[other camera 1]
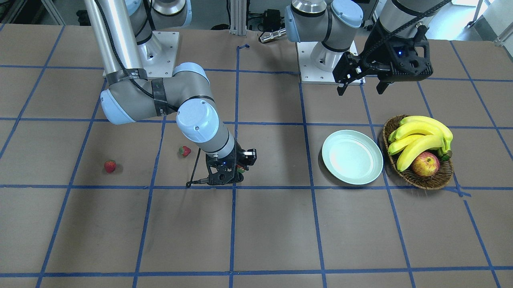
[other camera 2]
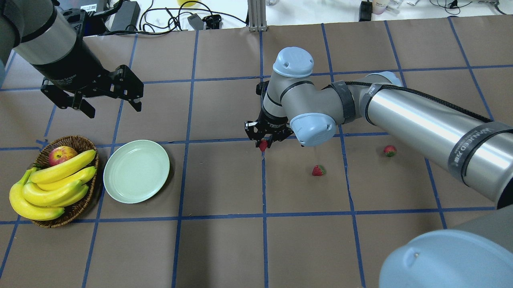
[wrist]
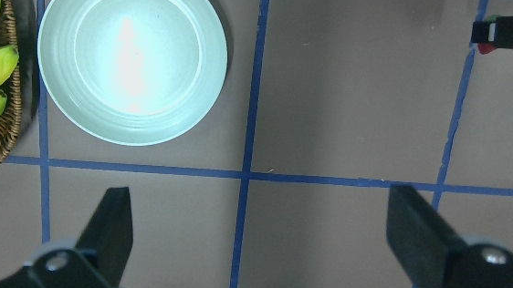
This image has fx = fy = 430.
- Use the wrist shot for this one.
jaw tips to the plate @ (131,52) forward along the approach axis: 313 millimeters.
